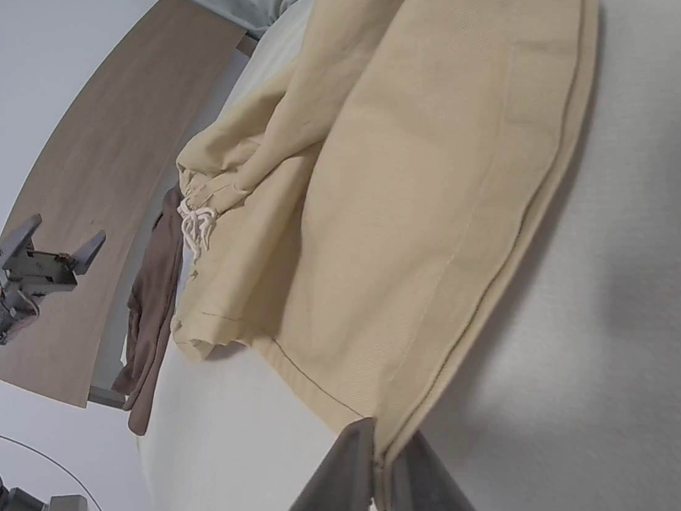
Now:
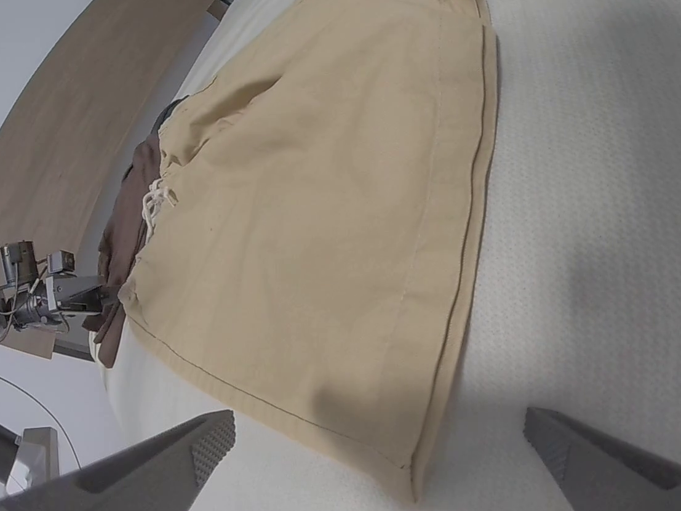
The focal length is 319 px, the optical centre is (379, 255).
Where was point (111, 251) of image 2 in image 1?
[141, 306]
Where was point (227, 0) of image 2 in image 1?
[256, 35]
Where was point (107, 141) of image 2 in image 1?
[140, 184]
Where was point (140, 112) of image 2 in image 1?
[173, 153]
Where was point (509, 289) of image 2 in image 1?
moved
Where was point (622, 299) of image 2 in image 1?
moved
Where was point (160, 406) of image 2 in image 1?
out of view
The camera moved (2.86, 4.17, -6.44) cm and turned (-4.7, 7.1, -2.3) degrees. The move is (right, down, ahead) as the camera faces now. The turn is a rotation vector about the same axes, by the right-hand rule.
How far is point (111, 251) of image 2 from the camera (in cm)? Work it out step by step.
Match in image 1: (141, 306)
Lens distortion: too large to triangulate
Estimated depth ≈ 48.7 cm
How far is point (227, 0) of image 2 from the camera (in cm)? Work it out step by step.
Match in image 1: (256, 35)
Lens distortion: too large to triangulate
Estimated depth ≈ 106.7 cm
